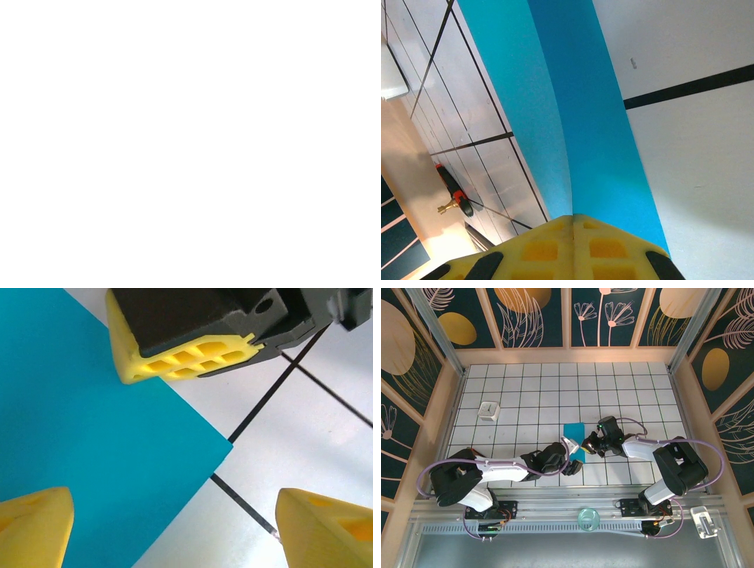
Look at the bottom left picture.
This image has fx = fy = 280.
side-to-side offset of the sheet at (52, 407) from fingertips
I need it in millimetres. 63 millimetres to the left
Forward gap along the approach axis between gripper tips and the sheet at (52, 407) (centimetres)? 5.8 centimetres
